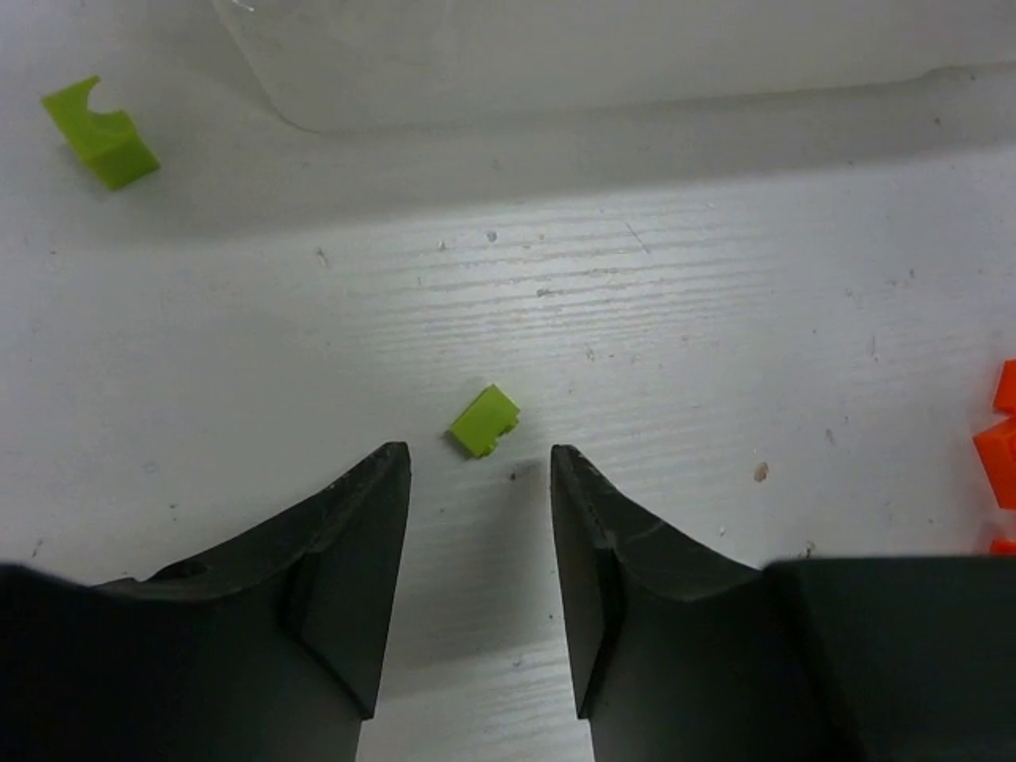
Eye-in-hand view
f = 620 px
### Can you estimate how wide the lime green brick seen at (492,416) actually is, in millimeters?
10 millimeters

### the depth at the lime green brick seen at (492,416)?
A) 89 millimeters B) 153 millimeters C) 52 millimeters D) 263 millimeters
B) 153 millimeters

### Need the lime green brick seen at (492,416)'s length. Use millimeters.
16 millimeters

